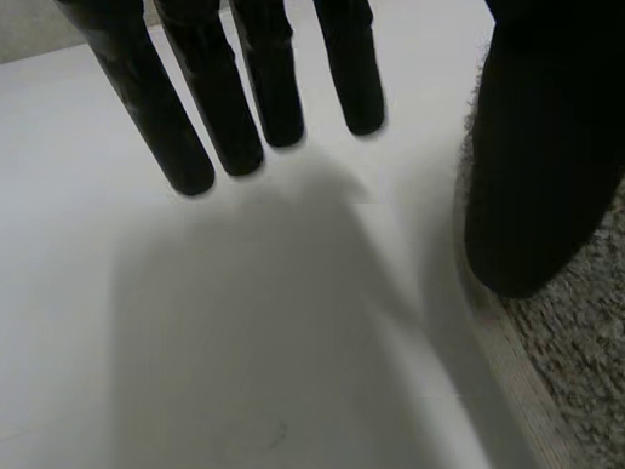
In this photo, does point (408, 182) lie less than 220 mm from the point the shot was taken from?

no

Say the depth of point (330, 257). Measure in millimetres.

about 244 mm

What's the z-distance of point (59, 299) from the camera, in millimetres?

about 244 mm

